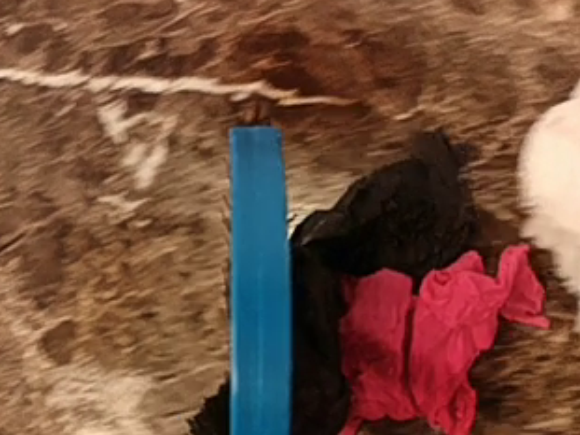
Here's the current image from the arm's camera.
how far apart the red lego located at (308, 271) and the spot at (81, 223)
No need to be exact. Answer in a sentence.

No red lego in view, so I can't say.

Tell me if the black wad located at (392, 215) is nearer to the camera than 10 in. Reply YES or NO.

YES.

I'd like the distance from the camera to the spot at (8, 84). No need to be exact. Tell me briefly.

Roughly 10 in.

